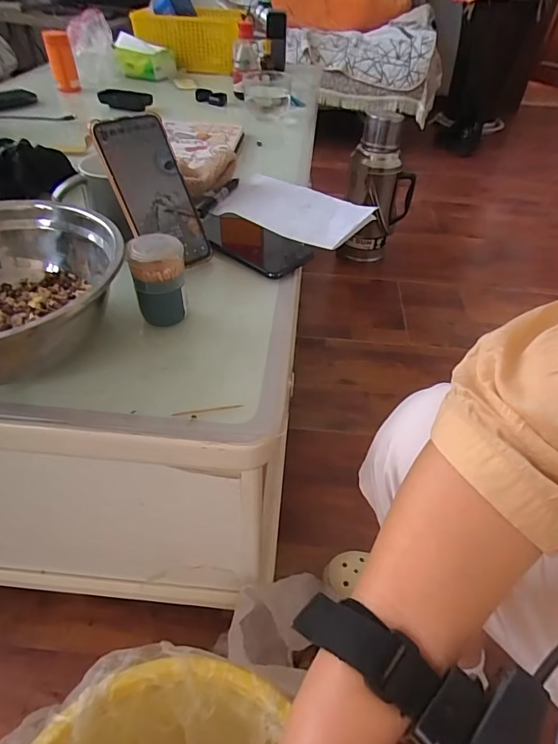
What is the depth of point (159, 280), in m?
0.38
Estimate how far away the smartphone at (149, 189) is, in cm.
46.3
